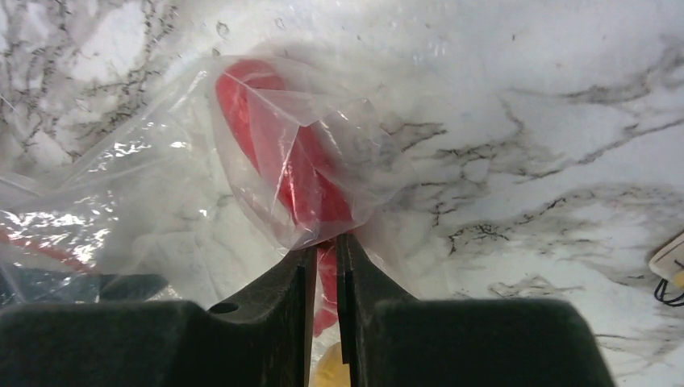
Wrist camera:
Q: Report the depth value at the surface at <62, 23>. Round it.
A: 0.18 m
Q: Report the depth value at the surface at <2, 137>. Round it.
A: 0.26 m
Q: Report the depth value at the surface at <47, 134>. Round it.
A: 0.24 m
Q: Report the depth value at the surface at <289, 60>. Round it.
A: 0.14 m
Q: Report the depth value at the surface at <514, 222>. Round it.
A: 0.14 m
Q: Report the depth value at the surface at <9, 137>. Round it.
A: 0.26 m
